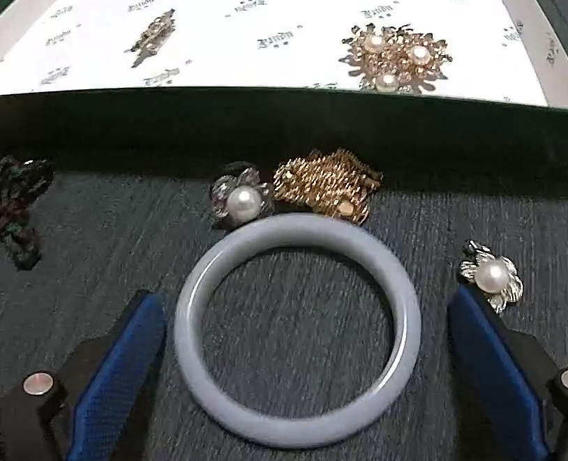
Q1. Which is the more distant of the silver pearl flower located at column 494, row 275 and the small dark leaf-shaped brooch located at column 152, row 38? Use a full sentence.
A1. Ranking the silver pearl flower located at column 494, row 275 and the small dark leaf-shaped brooch located at column 152, row 38 by depth, the farther comes out as the small dark leaf-shaped brooch.

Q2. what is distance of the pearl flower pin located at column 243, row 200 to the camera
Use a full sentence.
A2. In camera coordinates, the pearl flower pin located at column 243, row 200 has a depth of 133 mm.

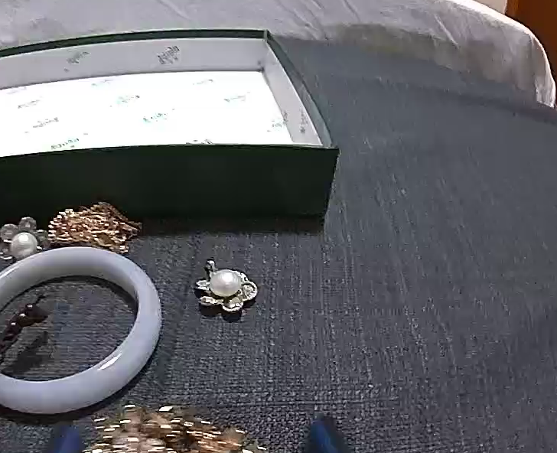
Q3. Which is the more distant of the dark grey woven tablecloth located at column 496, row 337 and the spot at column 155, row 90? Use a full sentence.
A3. Ranking the dark grey woven tablecloth located at column 496, row 337 and the spot at column 155, row 90 by depth, the farther comes out as the spot at column 155, row 90.

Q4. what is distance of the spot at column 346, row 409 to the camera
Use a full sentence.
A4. In camera coordinates, the spot at column 346, row 409 has a depth of 129 mm.

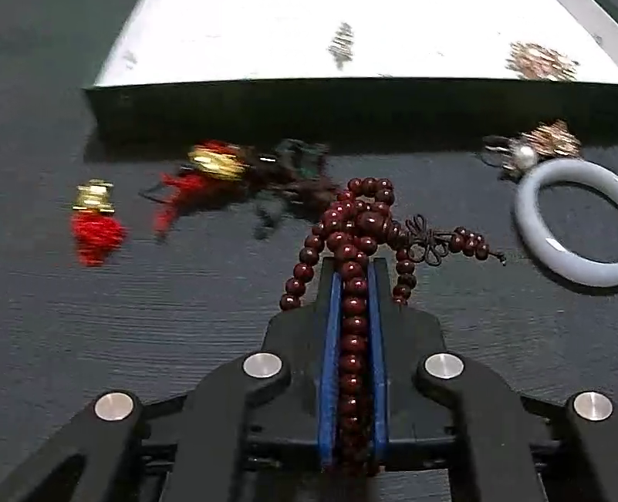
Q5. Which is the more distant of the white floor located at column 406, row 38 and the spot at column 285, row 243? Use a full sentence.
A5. Ranking the white floor located at column 406, row 38 and the spot at column 285, row 243 by depth, the farther comes out as the white floor located at column 406, row 38.

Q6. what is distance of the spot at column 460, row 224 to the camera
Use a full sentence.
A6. In camera coordinates, the spot at column 460, row 224 has a depth of 190 mm.

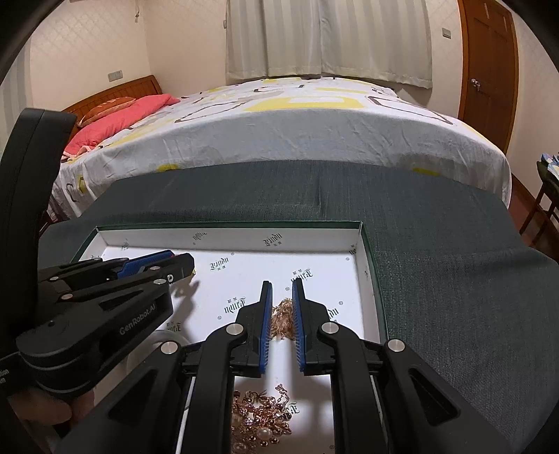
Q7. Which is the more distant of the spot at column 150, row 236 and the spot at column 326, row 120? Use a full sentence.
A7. Ranking the spot at column 150, row 236 and the spot at column 326, row 120 by depth, the farther comes out as the spot at column 326, row 120.

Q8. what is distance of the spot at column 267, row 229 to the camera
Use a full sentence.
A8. In camera coordinates, the spot at column 267, row 229 has a depth of 182 mm.

